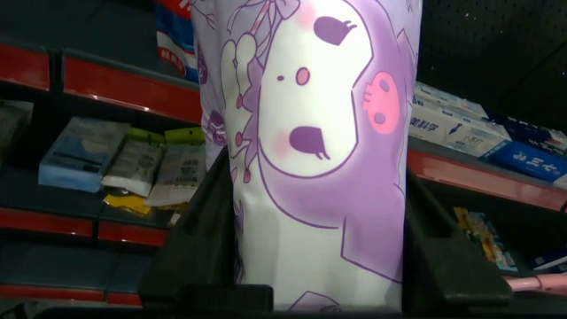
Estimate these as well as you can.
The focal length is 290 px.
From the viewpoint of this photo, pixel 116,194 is 685 mm away.
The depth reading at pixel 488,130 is 482 mm.
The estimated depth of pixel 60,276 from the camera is 883 mm.
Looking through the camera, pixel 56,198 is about 647 mm away.
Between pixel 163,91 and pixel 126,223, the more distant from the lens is pixel 126,223.
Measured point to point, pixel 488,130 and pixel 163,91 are 505 mm apart.
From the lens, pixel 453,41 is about 727 mm away.
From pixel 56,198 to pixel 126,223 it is 154 mm.
